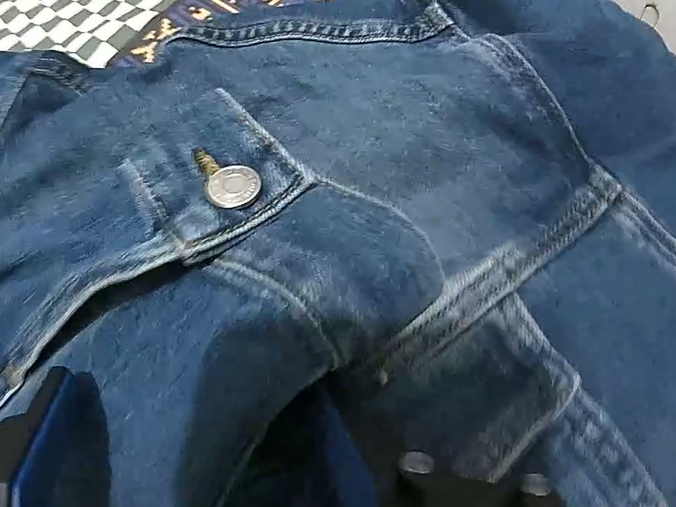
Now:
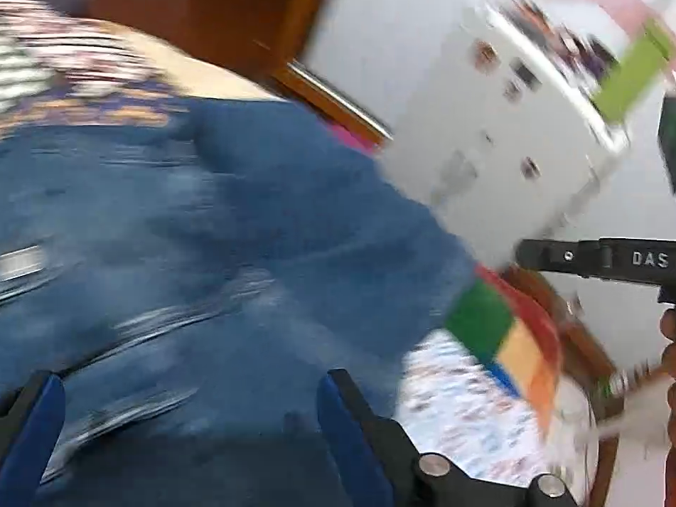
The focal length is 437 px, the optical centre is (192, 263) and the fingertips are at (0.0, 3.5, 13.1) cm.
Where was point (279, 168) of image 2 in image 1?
[582, 24]
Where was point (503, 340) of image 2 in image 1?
out of view
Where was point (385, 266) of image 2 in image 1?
out of view
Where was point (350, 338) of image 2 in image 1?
out of view
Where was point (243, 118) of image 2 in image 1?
out of view
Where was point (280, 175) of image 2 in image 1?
[594, 32]
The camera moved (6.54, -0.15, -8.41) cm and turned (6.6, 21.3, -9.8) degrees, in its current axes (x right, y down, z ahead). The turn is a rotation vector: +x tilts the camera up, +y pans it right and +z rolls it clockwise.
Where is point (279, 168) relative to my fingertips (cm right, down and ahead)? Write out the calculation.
Match in image 1: (582, 24)
Lens distortion: too large to triangulate
Estimated depth: about 23.7 cm
Right of the camera: about 4.9 cm
Down from the camera: about -5.3 cm
From the fingertips = (right, down, depth) - fingertips = (4.9, -5.3, 23.7) - (0.0, 3.5, 13.1) = (4.9, -8.8, 10.6) cm
Would the fingertips close on that exact spot? no
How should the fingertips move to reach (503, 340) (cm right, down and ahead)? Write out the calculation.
Match in image 1: out of view, so can't triangulate
Estimated depth: about 21.7 cm
Right of the camera: about 19.3 cm
Down from the camera: about 4.8 cm
From the fingertips = (right, down, depth) - fingertips = (19.3, 4.8, 21.7) - (0.0, 3.5, 13.1) = (19.3, 1.3, 8.6) cm
Would the fingertips close on that exact spot? no
